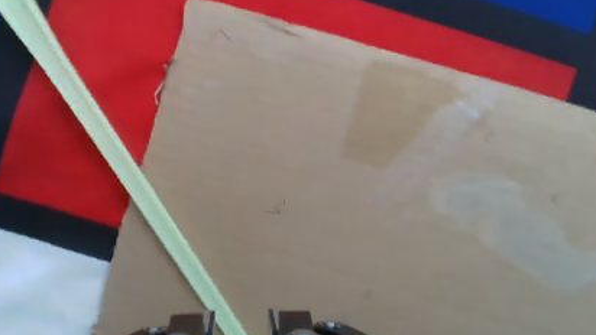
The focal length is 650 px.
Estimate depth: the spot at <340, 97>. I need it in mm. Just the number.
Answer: 373
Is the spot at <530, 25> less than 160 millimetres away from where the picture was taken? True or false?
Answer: False
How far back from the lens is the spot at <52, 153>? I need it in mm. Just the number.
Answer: 367
